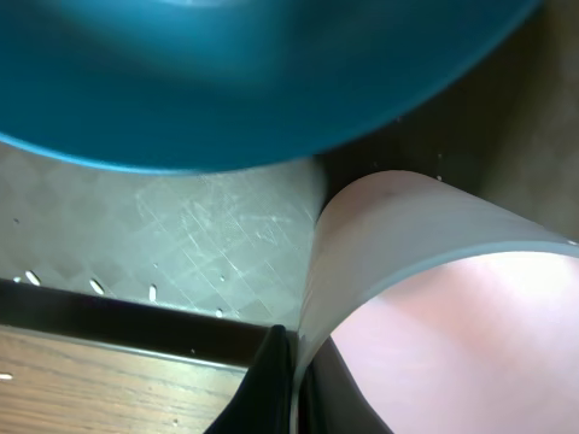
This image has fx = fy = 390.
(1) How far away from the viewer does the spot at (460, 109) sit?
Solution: 13.7 cm or so.
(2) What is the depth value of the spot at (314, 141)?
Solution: The spot at (314, 141) sits about 9.2 cm away.
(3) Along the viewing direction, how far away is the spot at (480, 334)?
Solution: That's 12.7 cm.
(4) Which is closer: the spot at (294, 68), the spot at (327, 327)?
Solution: The spot at (327, 327), by the look of it.
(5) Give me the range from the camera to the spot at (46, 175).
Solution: Depth: 14.6 cm.
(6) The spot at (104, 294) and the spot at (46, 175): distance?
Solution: Just about 5.4 cm.
